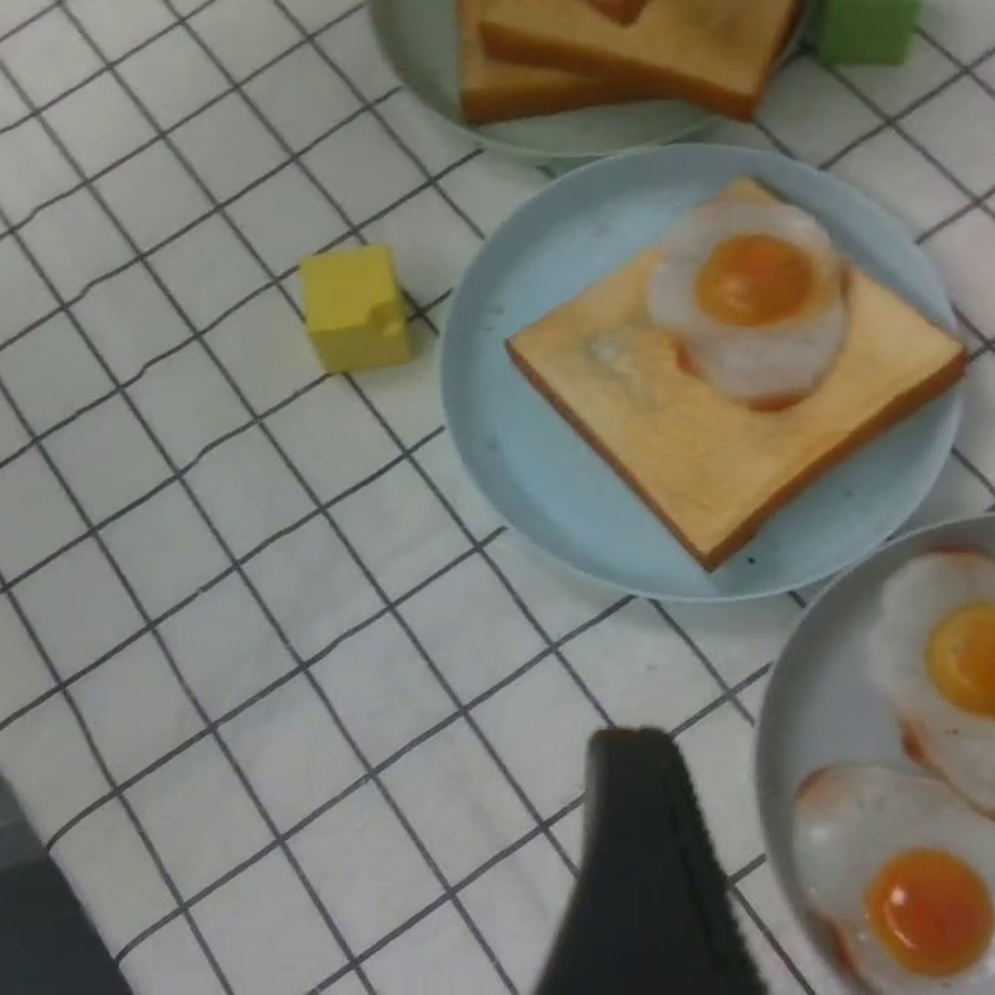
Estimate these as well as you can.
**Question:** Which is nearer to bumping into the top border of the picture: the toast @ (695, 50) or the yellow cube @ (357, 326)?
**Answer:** the toast

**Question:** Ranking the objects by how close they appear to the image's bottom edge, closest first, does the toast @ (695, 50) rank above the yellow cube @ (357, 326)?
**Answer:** no

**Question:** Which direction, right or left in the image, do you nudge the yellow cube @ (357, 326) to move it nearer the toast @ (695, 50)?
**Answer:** right

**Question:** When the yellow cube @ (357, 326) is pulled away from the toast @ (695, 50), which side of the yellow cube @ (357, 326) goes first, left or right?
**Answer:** left

